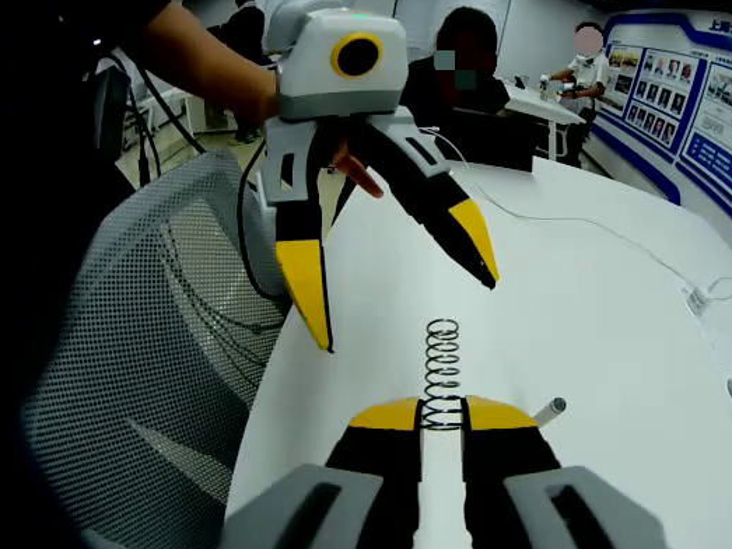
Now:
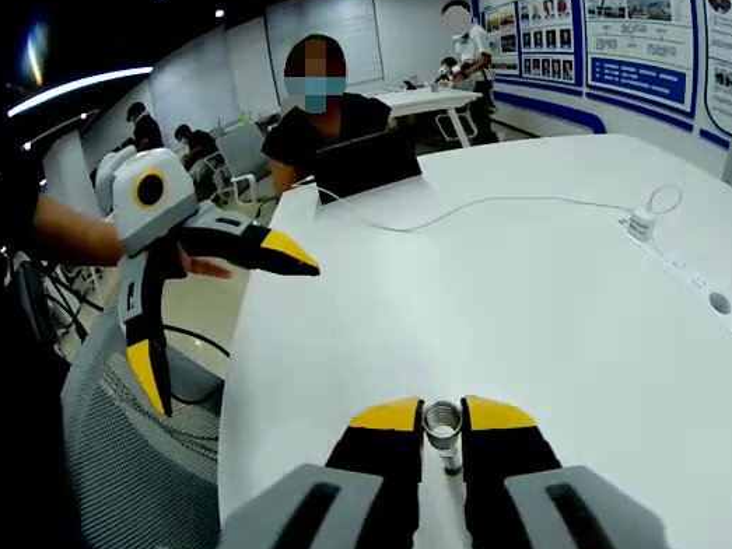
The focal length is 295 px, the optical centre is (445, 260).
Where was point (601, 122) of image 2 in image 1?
[678, 195]
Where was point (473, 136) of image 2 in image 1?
[561, 156]
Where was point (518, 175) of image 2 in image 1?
[614, 213]
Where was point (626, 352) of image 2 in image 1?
[666, 391]
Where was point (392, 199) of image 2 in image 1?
[505, 183]
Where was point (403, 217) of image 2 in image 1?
[515, 204]
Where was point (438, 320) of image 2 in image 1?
[538, 305]
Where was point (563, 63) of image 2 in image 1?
[666, 125]
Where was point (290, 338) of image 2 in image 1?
[393, 265]
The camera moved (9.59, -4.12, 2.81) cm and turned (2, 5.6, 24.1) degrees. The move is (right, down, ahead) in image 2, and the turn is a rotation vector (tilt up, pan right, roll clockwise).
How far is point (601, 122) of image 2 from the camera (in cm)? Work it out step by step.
Match in image 1: (678, 195)
Lens distortion: too large to triangulate
Estimated depth ≈ 225.3 cm
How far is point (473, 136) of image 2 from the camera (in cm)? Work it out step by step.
Match in image 1: (561, 156)
Lens distortion: too large to triangulate
Estimated depth ≈ 234.6 cm
